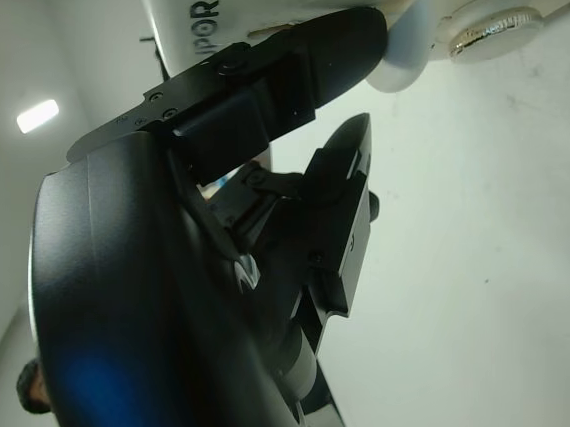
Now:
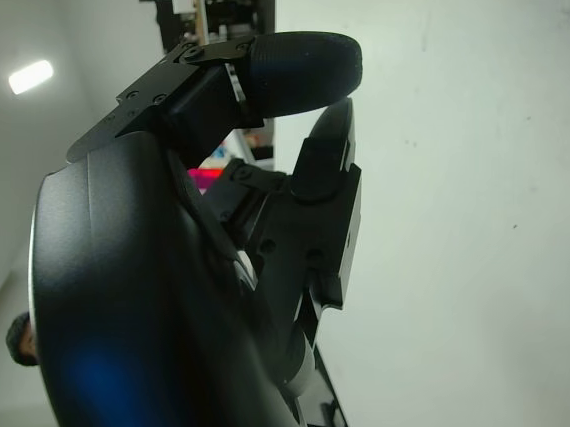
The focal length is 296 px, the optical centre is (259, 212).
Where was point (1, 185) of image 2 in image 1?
[9, 222]
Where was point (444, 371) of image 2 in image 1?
[438, 418]
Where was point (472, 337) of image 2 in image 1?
[459, 388]
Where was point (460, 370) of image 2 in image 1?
[452, 418]
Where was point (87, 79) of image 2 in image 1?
[91, 115]
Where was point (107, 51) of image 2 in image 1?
[110, 88]
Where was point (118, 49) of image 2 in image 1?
[120, 85]
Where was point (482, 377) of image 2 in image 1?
out of view
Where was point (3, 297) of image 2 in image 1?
[11, 334]
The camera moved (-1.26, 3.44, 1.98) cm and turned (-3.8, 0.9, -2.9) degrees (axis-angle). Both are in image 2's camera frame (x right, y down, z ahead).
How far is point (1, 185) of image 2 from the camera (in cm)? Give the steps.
In image 1: (9, 222)
Lens distortion: small
With the camera's turn undone = (9, 222) rotated by (3.8, -0.9, 2.9) degrees = (1, 189)
Disparity in y = 189 - 185 = 4 px, too small to triangulate
Depth by eye ~ 237.4 cm
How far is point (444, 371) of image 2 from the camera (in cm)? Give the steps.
In image 1: (438, 418)
Lens distortion: small
With the camera's turn undone = (438, 418) rotated by (3.8, -0.9, 2.9) degrees = (415, 397)
Disparity in x = 415 - 444 = -29 px
Pixels from centre = 415 - 259 = 156 px
Depth = (focal length * move right - pixels from centre * move ahead) / disparity = (296 * (-1.26) - 156 * 1.98) / (-29) = (-372.96 - 308.88) / (-29) = -681.84 / (-29) = 23.5 cm
